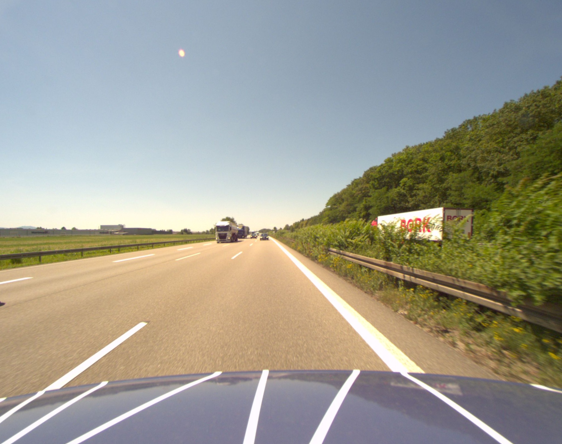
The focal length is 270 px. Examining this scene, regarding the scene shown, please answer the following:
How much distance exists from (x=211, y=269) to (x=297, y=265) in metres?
4.16

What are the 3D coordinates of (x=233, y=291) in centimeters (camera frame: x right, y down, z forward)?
(-140, 201, 754)

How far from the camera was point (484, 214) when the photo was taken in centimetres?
2194

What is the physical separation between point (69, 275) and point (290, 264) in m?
10.1

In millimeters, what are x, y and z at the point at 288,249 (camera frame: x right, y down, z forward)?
(549, 2573, 24002)

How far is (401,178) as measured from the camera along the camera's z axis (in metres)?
77.7

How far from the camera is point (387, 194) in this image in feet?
224

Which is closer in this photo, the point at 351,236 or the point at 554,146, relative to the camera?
the point at 351,236

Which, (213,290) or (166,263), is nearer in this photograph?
(213,290)

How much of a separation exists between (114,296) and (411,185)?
72578 millimetres

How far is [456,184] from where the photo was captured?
48.3 meters

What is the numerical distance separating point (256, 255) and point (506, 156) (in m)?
42.3

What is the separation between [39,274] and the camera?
11.8 metres

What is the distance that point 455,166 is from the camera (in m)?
53.1

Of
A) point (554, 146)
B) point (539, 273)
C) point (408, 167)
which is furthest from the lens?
point (408, 167)

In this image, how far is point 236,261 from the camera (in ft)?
50.7

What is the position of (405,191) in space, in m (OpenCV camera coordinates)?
(30.59, -7.45, 69.18)

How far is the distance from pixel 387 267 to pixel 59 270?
15.8m

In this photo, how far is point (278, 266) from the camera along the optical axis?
1287cm

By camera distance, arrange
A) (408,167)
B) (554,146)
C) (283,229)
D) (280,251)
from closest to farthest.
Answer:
(280,251), (554,146), (283,229), (408,167)

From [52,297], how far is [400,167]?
246ft

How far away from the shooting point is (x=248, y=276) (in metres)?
10.0
